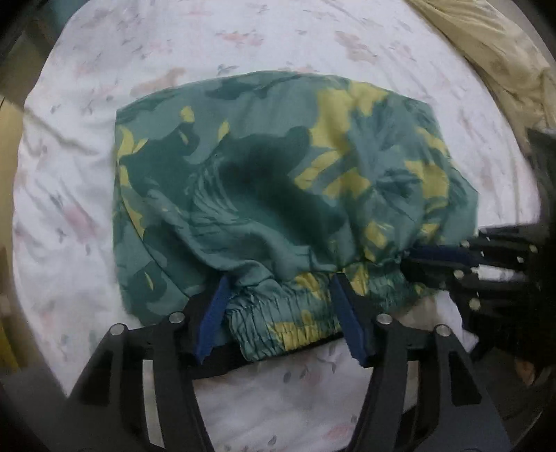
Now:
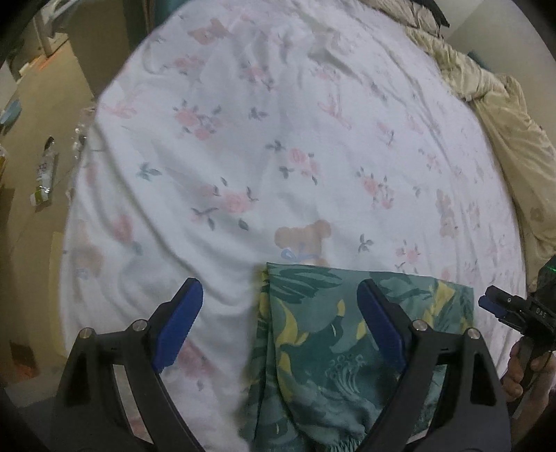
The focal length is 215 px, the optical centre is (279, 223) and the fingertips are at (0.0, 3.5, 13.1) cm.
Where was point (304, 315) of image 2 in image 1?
[141, 127]
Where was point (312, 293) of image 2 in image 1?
[150, 109]
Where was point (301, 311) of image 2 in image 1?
[136, 124]
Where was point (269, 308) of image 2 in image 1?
[116, 139]
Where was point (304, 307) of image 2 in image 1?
[140, 120]
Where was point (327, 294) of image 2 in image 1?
[168, 105]
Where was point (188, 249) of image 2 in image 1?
[76, 132]
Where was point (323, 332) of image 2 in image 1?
[168, 139]
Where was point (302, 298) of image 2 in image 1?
[137, 113]
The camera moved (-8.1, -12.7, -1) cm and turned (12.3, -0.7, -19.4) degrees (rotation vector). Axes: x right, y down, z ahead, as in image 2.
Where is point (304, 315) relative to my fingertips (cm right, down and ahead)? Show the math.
Match in image 1: (141, 127)
Lens distortion: too large to triangulate
Depth ≈ 13.8 cm
Right of the camera ≈ 1.8 cm
Down from the camera ≈ 6.4 cm
Offset = (right, down, depth) − fingertips = (1.8, 6.4, 13.8) − (0.0, 3.5, 13.1) = (1.8, 2.9, 0.7) cm
Would the fingertips close on that exact spot? no
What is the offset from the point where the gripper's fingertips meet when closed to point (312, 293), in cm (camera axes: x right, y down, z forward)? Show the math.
Match in image 1: (150, 109)
Lens distortion: too large to triangulate
Depth ≈ 14.7 cm
Right of the camera ≈ 2.4 cm
Down from the camera ≈ 5.1 cm
Offset = (right, down, depth) − fingertips = (2.4, 5.1, 14.7) − (0.0, 3.5, 13.1) = (2.4, 1.6, 1.6) cm
Would the fingertips close on that exact spot? no
